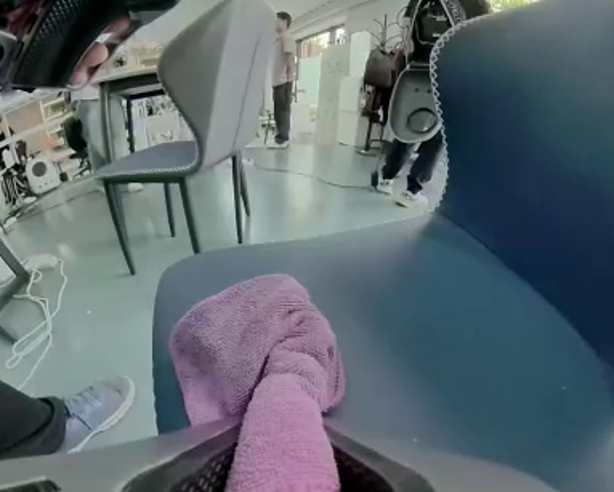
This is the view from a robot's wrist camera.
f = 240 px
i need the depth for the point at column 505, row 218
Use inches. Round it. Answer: 10 in.
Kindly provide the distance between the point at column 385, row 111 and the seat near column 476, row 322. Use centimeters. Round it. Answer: 320 cm.
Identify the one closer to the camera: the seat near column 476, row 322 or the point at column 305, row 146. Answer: The seat near column 476, row 322.
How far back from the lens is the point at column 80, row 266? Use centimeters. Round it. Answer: 84 cm.
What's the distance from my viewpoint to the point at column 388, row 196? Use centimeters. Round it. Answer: 182 cm.
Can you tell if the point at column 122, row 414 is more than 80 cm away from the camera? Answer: Nope.
